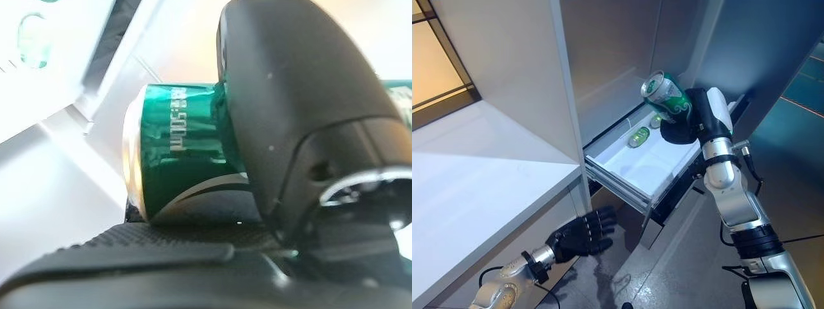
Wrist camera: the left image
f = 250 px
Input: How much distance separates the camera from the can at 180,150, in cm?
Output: 8.6
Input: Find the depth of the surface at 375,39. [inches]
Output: 10.5
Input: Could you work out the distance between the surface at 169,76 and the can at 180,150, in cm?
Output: 37.4
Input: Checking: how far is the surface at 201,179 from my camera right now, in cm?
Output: 8.6
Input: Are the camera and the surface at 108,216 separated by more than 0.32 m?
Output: Yes.
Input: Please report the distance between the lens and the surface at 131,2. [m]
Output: 0.432
